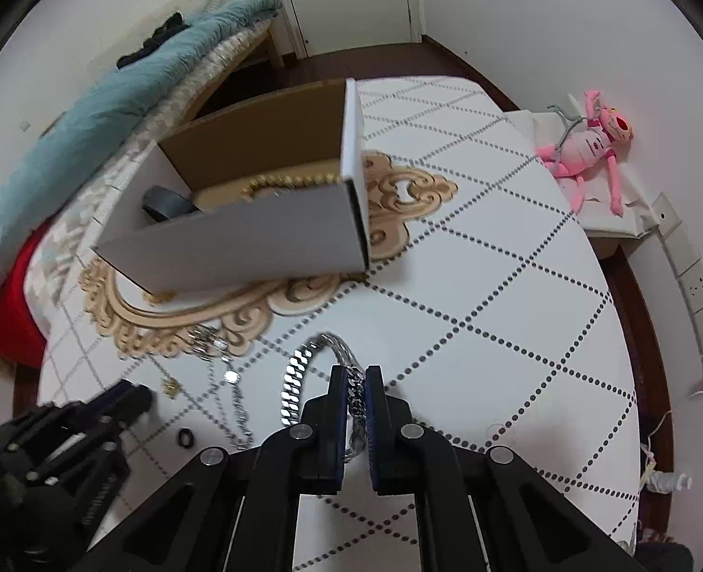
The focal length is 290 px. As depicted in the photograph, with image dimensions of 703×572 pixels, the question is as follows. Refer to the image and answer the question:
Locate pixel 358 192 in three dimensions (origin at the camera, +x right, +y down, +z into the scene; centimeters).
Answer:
(0.3, -4.1, 12.4)

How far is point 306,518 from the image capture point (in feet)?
0.366

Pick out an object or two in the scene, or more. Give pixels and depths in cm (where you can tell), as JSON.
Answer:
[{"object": "box", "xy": [245, 243], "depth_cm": 14.5}, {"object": "pink plush toy", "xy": [587, 145]}, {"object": "thick silver chain", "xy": [293, 384]}, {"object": "gold chain", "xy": [287, 182]}]

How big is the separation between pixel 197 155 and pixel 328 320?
191 millimetres

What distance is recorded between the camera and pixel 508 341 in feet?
0.455

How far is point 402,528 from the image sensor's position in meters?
0.103

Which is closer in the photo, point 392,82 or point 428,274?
point 428,274

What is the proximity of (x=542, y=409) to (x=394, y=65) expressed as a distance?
6.068ft

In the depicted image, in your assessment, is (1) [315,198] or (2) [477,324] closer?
(1) [315,198]

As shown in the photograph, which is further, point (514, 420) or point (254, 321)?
point (254, 321)

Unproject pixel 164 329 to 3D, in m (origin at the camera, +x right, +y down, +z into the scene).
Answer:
(-0.138, 0.030, 0.179)

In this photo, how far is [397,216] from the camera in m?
0.190

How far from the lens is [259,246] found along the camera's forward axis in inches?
5.81

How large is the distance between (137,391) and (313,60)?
2.217m

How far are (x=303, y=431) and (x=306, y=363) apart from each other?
0.252 ft

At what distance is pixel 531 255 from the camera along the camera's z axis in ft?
0.525

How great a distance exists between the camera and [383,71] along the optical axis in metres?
1.305

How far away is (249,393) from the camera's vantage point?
0.487 feet
